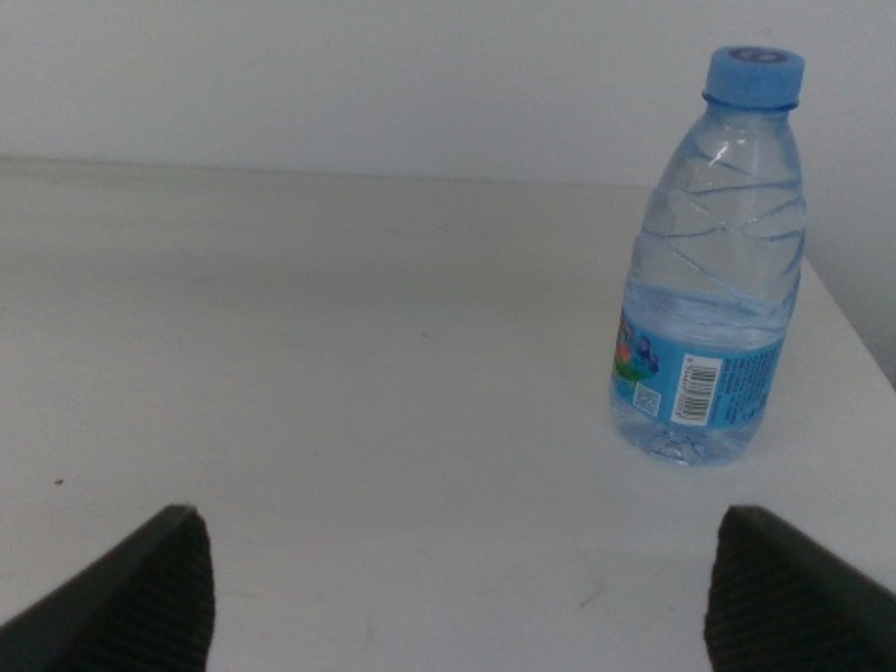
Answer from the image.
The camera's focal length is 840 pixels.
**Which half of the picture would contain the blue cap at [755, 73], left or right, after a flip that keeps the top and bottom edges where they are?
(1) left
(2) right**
1

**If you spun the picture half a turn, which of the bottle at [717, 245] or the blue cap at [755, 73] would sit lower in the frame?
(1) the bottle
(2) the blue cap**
2

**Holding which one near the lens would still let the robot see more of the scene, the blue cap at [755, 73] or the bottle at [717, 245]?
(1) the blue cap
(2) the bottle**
1

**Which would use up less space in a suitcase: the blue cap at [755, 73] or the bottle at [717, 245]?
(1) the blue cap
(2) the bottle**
1

